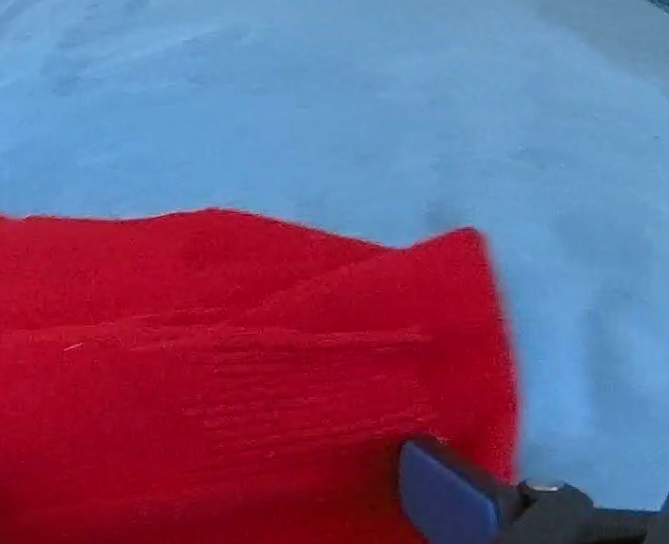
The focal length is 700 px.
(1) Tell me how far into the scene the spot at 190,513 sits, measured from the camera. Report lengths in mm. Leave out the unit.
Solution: 118
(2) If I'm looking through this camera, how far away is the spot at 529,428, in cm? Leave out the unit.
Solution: 14.7
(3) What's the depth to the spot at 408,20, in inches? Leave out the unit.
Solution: 14.9
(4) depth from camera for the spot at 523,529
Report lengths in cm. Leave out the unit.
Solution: 8.2
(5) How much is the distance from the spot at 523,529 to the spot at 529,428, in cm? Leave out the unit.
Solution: 6.8
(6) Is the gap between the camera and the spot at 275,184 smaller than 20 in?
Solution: Yes
